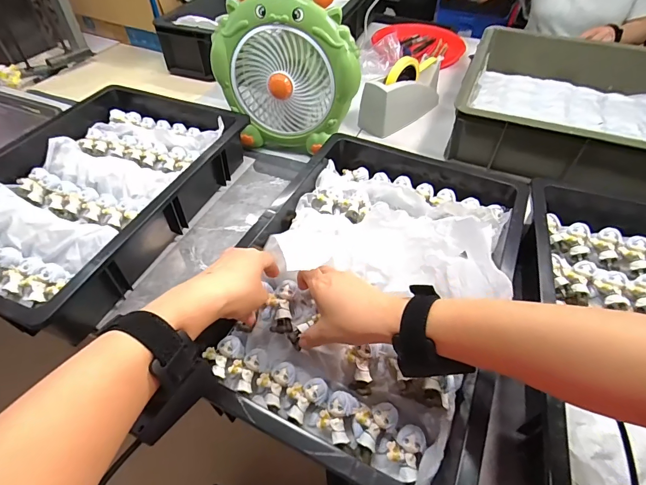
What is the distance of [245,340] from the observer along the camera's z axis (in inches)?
17.24

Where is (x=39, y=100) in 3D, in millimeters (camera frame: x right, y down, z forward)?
(-643, -321, 833)

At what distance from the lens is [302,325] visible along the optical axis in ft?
1.373

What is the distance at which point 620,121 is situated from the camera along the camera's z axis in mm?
695

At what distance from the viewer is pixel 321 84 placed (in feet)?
2.016

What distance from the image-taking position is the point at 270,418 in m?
0.317

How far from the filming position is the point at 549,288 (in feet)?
1.366

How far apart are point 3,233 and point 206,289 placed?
42.4cm

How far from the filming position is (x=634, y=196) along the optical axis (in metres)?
0.604

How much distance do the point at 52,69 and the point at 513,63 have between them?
1.103m

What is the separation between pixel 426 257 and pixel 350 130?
1.518ft

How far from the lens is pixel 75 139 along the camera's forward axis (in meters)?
0.644

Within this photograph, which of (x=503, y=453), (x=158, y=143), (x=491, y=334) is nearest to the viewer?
(x=491, y=334)

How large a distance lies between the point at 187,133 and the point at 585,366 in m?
0.652

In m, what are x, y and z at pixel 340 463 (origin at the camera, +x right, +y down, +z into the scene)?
(0.014, 0.174, 0.289)

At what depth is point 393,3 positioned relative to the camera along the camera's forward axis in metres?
2.015

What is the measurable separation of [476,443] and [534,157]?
508mm

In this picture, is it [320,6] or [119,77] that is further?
[119,77]

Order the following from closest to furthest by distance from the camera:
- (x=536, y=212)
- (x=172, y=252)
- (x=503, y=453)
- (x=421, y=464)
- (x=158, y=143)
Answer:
(x=421, y=464) < (x=503, y=453) < (x=536, y=212) < (x=172, y=252) < (x=158, y=143)

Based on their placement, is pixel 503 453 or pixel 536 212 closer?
pixel 503 453

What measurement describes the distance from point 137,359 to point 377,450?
26.1 centimetres

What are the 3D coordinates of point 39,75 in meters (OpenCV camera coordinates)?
(-0.696, -0.409, 0.902)

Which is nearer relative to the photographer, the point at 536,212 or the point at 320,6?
the point at 536,212
